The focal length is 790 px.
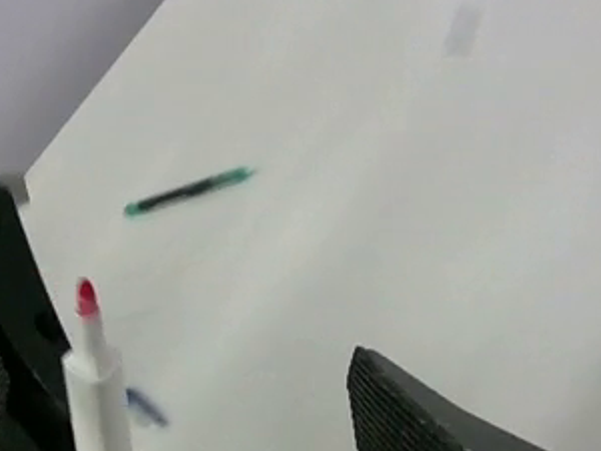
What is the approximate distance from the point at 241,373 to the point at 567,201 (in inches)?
8.52

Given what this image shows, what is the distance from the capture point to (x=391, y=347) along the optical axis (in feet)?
1.506

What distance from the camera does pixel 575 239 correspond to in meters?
0.448

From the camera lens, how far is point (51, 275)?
646mm

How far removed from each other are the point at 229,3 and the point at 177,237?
27.2 centimetres

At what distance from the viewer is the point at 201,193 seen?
615mm

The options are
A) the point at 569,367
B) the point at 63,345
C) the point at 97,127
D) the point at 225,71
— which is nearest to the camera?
the point at 63,345

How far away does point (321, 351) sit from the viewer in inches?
18.82

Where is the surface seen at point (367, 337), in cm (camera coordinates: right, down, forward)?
(3.8, 6.6, 46.9)

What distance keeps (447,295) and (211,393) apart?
159 millimetres

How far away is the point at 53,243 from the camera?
671mm

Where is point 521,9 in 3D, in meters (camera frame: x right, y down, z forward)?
(0.148, -0.147, 0.569)

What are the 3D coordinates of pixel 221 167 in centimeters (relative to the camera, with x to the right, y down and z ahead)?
(-6.3, -4.6, 62.1)

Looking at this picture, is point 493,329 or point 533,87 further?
point 533,87

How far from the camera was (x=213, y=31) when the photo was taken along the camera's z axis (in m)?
0.739

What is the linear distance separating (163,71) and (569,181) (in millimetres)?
410

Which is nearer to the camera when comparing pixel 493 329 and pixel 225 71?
pixel 493 329

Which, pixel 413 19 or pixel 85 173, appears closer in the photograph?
pixel 413 19

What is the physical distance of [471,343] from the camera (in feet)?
1.439

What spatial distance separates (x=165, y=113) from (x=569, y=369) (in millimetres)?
426

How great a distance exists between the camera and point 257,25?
71.2cm

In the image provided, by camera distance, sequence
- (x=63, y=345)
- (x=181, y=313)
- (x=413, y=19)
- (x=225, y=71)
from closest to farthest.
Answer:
(x=63, y=345) → (x=181, y=313) → (x=413, y=19) → (x=225, y=71)

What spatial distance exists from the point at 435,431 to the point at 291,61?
0.576 meters
